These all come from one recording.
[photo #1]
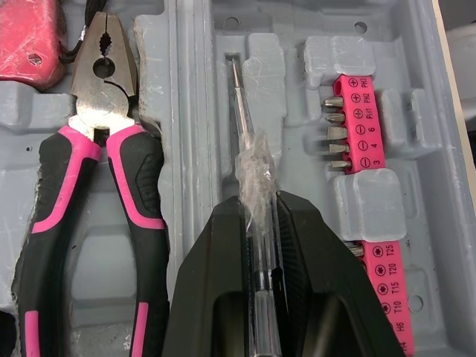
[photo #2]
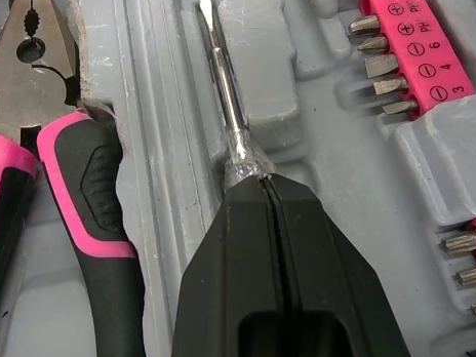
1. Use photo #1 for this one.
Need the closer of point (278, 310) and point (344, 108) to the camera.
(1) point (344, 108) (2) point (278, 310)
(2)
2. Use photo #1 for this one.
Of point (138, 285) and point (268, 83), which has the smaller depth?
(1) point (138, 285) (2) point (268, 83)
(1)
